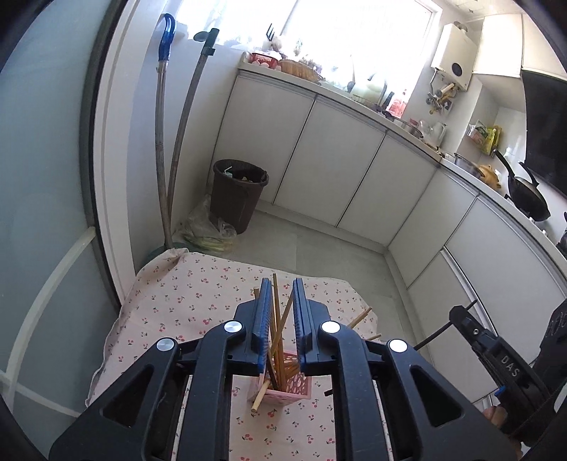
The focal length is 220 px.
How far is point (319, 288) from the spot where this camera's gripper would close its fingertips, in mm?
469

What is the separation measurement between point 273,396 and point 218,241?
752mm

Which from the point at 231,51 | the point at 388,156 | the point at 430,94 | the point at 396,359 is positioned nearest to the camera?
the point at 396,359

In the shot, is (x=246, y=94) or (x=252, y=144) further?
(x=252, y=144)

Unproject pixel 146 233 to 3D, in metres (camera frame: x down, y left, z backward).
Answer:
(0.007, 0.444, -0.611)

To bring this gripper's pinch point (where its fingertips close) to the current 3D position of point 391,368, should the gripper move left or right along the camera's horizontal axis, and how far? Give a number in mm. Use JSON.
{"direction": "right", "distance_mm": 36}

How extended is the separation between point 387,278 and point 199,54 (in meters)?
1.442

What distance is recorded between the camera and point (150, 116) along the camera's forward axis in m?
0.394

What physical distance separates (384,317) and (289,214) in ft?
2.554

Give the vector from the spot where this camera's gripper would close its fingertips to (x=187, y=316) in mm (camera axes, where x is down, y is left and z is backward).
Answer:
(134, 190, -249)

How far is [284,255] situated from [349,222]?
1.551 feet

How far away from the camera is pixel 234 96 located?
0.914 meters

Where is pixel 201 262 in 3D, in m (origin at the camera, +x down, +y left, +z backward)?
(0.077, 0.201, -0.510)

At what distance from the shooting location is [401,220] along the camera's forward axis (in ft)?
4.066

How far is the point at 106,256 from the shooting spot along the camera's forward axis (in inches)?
10.22

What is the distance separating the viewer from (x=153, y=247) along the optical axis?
69.3cm

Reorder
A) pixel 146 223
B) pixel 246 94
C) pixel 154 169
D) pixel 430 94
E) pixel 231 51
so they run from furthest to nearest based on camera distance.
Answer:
pixel 430 94
pixel 246 94
pixel 231 51
pixel 146 223
pixel 154 169

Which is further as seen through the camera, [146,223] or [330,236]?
[330,236]

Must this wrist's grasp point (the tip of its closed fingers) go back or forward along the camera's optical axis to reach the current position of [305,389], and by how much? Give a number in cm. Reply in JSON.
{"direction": "forward", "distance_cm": 12.8}

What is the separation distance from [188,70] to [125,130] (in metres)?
0.412

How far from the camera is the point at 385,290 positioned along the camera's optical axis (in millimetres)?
1120

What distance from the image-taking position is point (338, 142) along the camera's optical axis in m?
1.015

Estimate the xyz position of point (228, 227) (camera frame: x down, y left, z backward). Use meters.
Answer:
(-0.018, 0.248, -0.959)

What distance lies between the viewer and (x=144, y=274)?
0.421 meters

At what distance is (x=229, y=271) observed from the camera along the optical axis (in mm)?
514

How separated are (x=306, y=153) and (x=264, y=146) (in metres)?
0.213

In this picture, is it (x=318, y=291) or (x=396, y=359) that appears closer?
(x=396, y=359)
